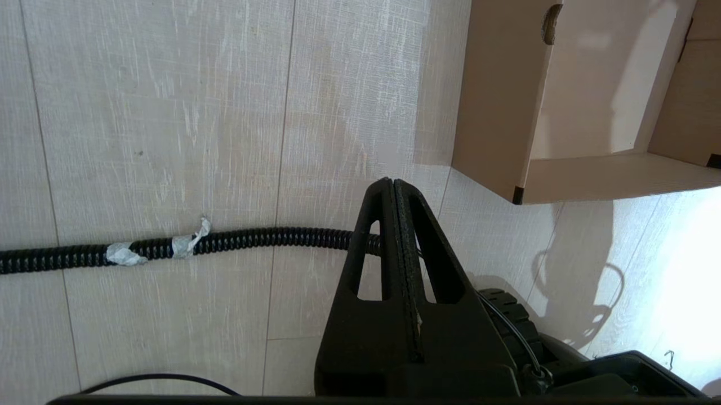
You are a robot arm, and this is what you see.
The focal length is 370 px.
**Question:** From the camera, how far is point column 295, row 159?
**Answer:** It's roughly 38.6 cm from the lens.

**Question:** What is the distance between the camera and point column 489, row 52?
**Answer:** That's 36.0 cm.

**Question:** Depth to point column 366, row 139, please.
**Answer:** It's about 40.0 cm away.

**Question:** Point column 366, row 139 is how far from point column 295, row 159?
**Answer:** About 8.0 cm, straight-line.

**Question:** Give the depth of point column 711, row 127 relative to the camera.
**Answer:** It's 45.6 cm away.

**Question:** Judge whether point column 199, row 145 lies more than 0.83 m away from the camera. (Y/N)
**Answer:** N.

